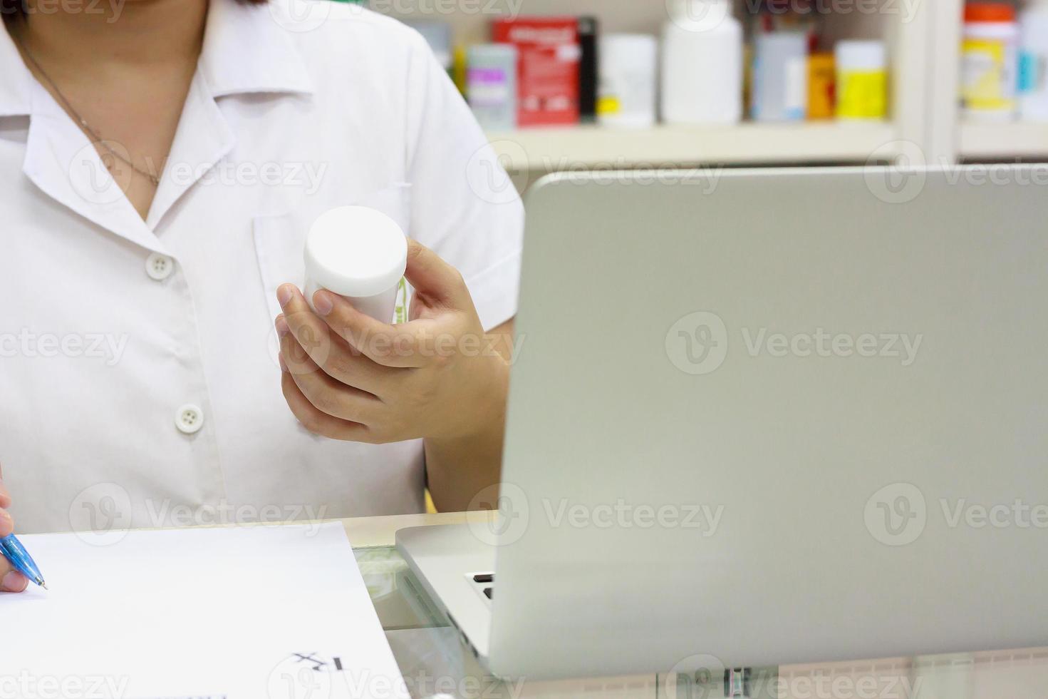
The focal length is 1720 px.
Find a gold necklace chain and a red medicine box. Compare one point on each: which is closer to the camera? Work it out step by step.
Gold necklace chain: pixel (82, 119), depth ≈ 98.5 cm
Red medicine box: pixel (544, 67), depth ≈ 159.9 cm
Comparison: 98.5 < 159.9
Closer: gold necklace chain
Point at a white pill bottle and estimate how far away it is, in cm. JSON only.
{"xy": [356, 259], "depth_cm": 72.1}
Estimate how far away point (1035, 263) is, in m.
0.67
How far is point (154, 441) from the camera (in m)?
0.96
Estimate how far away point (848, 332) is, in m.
0.66
